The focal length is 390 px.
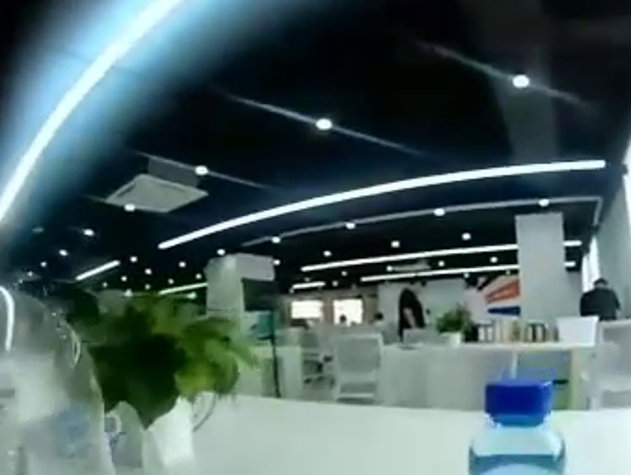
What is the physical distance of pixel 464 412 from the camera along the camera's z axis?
899mm

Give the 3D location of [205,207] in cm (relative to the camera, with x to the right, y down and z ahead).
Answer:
(-134.6, -40.1, 469.7)

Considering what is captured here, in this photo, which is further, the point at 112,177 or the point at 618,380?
the point at 112,177

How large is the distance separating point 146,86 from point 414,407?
294.3cm

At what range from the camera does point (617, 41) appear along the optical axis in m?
1.968

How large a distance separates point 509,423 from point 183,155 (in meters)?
3.949

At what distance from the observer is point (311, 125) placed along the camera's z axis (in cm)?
341.7

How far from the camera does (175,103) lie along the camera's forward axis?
3005 mm

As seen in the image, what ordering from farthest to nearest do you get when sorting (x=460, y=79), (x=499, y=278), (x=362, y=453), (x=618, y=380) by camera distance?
1. (x=499, y=278)
2. (x=460, y=79)
3. (x=618, y=380)
4. (x=362, y=453)

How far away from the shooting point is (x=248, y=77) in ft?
9.243

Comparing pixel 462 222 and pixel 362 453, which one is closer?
pixel 362 453

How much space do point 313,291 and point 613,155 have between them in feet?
13.029

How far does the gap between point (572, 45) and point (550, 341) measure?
2493mm

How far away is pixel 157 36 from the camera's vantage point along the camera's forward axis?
231.0 centimetres

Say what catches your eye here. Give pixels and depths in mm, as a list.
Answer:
- plant (161, 360): 579 mm

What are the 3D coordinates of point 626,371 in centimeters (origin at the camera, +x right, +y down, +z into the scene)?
(157.4, 63.2, 146.7)

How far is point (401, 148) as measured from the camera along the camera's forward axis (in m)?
3.707

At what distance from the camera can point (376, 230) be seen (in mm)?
5284
